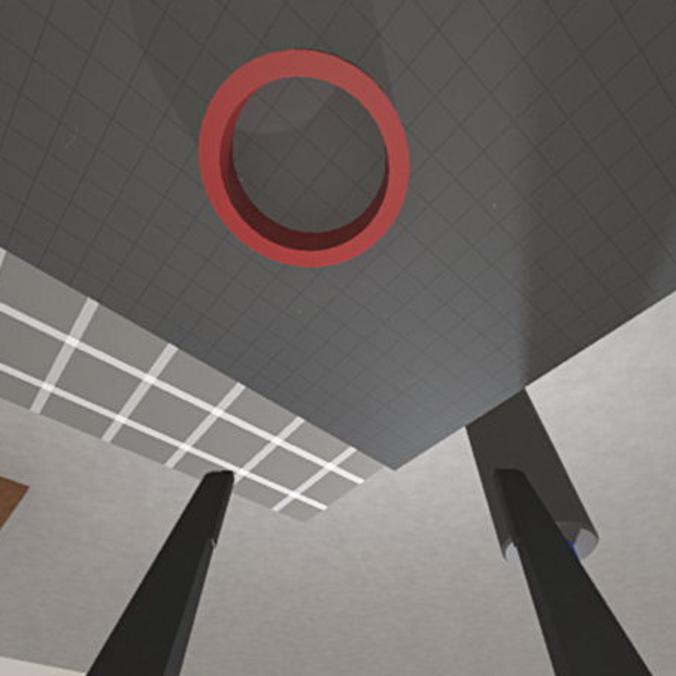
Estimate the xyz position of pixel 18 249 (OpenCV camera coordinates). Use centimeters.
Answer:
(-18.0, -5.0, 23.4)

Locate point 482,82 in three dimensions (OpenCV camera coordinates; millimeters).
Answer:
(66, -115, 175)

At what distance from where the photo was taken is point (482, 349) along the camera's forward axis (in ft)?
0.882

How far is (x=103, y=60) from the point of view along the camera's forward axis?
0.176 metres

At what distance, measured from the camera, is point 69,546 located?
2178mm

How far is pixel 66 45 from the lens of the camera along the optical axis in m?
0.173

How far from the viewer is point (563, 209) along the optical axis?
0.209 meters

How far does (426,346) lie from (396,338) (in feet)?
0.071

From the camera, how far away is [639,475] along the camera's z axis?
1.709 meters

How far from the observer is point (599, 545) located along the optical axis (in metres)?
2.071

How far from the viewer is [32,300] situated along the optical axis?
0.257 meters

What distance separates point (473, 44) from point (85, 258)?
23.0cm

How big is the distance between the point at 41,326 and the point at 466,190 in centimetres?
27.5

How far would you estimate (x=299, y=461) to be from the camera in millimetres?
350

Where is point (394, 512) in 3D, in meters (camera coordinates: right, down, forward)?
(0.272, 0.812, 1.923)
